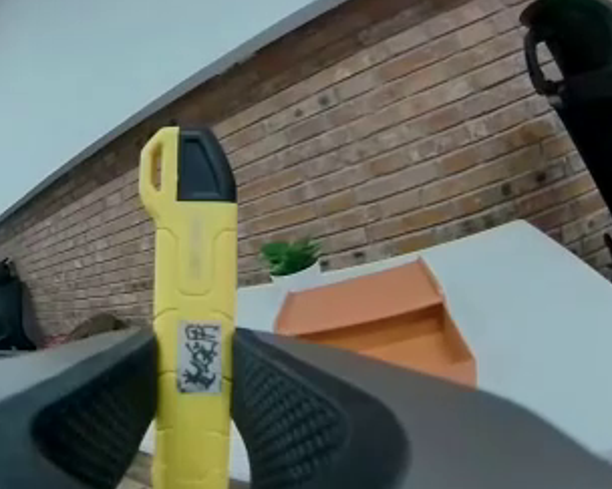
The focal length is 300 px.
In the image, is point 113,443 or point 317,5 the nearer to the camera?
point 113,443

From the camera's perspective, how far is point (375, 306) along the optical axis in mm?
484

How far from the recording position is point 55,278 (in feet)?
4.91

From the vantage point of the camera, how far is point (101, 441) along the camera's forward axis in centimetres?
7.0

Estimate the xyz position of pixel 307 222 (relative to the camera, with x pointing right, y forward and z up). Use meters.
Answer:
(0.005, 1.012, 0.070)

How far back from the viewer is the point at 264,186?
1.01 meters

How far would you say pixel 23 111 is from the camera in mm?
1022

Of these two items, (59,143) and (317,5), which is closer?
(317,5)

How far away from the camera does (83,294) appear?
144.2 centimetres

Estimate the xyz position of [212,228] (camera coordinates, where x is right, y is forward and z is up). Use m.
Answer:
(-0.032, 0.104, 0.005)

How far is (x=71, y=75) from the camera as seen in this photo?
892 millimetres

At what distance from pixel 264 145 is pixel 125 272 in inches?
36.24

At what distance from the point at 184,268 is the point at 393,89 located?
0.91m

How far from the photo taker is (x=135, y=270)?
126.7 cm

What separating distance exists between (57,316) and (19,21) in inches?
76.30

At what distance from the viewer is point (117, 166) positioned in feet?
3.73

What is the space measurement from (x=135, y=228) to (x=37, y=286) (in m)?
1.23

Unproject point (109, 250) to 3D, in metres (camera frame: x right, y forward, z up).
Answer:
(-0.937, 1.285, -0.063)

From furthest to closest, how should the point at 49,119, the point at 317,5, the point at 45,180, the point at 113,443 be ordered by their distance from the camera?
the point at 45,180
the point at 49,119
the point at 317,5
the point at 113,443

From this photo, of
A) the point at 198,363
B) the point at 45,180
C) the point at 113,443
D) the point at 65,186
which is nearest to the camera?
the point at 113,443

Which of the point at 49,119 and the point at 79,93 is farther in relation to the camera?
the point at 49,119

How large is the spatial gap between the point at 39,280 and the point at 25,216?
47.3 cm

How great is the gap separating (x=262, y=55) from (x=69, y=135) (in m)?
0.92
